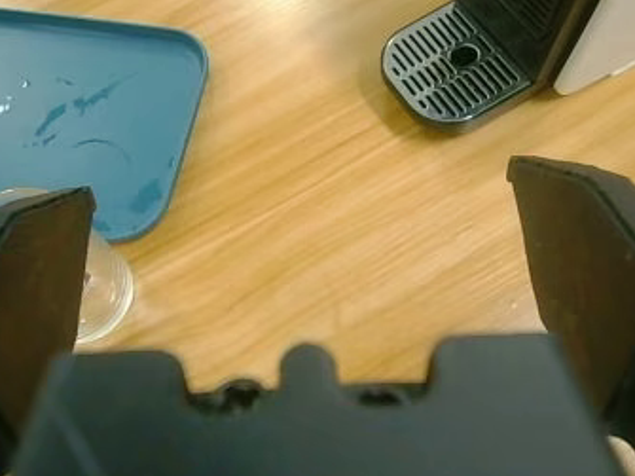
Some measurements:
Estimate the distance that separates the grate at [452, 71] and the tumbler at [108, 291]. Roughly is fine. 265 millimeters.
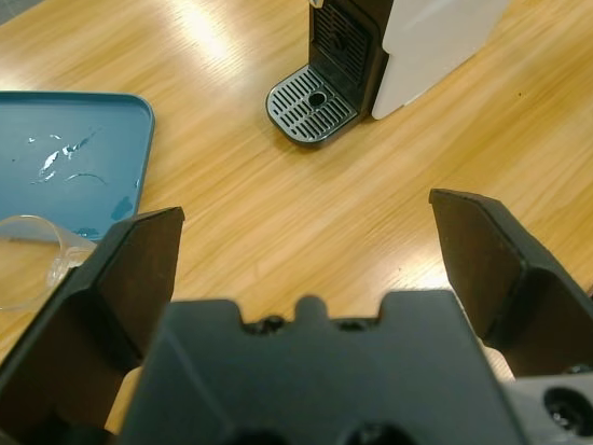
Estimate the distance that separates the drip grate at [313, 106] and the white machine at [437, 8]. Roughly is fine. 138 millimeters.
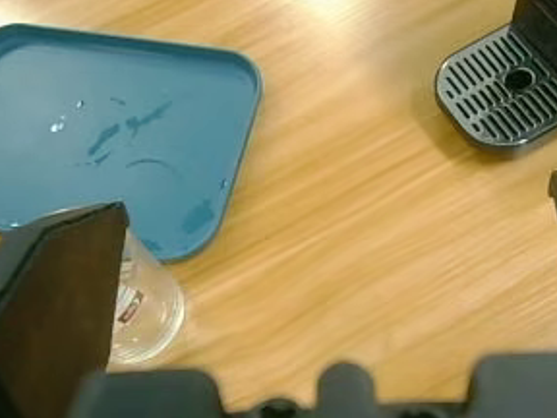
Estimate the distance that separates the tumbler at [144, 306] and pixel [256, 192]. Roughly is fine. 109 millimeters.
